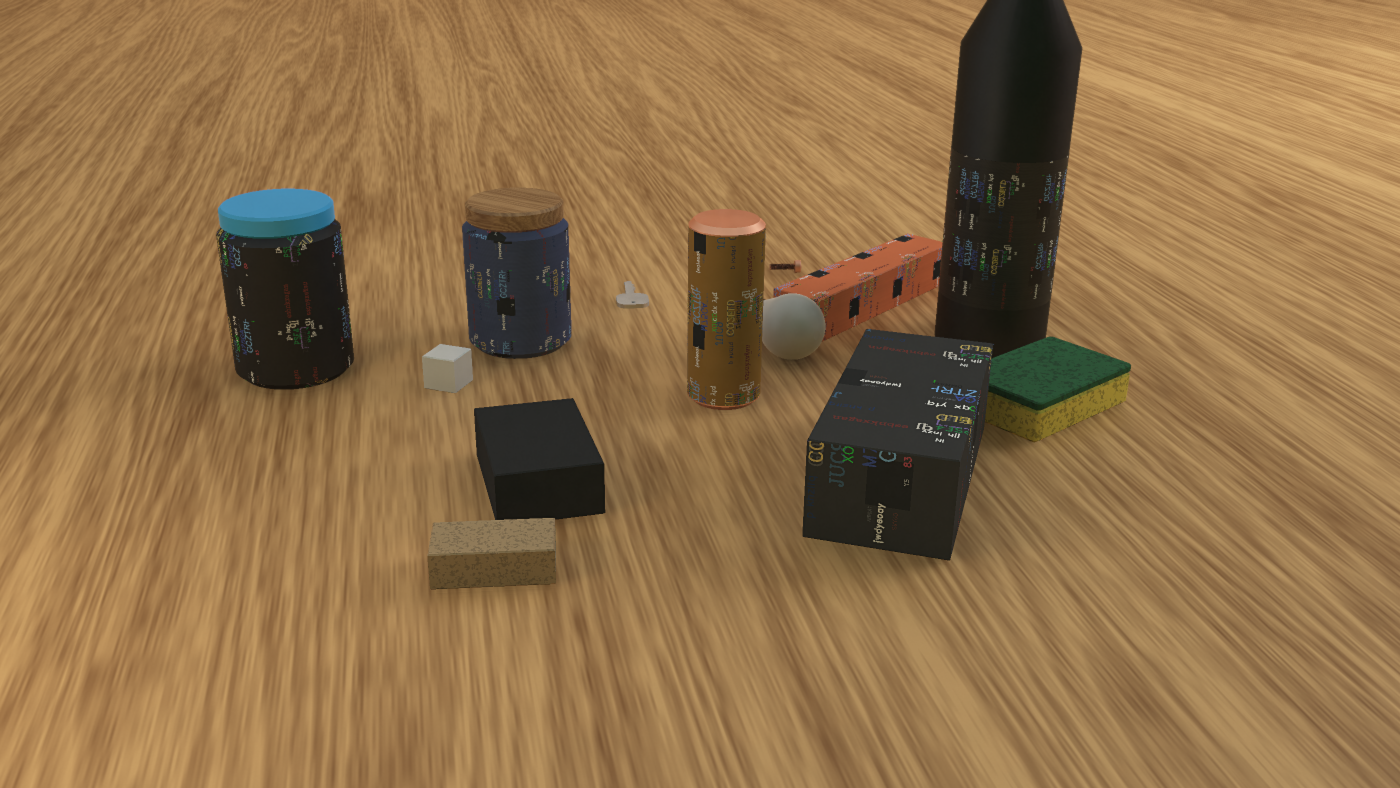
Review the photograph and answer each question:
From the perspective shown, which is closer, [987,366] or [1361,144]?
[987,366]

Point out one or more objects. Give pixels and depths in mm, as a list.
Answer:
- jar (285, 288): 933 mm

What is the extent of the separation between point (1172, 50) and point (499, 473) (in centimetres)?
194.0

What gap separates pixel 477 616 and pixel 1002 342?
1.662 ft

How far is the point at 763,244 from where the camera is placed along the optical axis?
909mm

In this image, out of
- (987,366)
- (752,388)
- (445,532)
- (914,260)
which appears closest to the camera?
(445,532)

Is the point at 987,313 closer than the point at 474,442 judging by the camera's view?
No

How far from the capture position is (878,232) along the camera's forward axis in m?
1.34

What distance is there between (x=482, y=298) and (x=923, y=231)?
1.710ft

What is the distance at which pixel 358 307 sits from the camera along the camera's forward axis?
1126 millimetres

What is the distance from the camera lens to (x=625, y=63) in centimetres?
216.7

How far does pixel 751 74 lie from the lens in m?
2.09

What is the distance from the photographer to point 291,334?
0.95 meters

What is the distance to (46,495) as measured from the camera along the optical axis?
820mm

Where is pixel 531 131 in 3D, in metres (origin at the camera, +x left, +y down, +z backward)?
(0.217, -0.339, -1.722)

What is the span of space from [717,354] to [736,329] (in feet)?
0.07

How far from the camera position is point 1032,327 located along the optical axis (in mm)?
1036

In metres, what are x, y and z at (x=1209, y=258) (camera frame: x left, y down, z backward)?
(-0.487, -0.129, -1.274)
